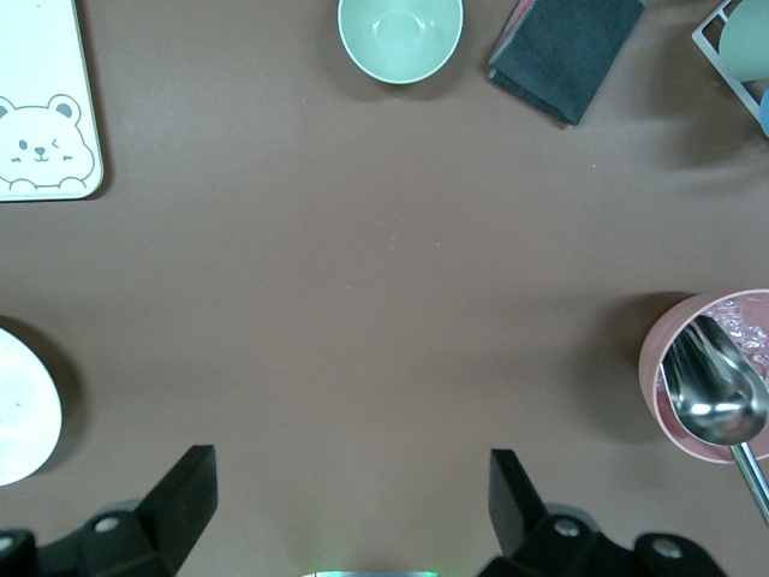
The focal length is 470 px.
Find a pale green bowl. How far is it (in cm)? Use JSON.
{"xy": [399, 41], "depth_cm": 48.6}
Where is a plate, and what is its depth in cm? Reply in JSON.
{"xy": [30, 405], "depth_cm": 57.8}
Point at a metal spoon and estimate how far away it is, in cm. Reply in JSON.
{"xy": [719, 396], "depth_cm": 50.9}
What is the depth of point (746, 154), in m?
0.523
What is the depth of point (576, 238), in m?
0.543
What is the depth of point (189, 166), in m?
0.524
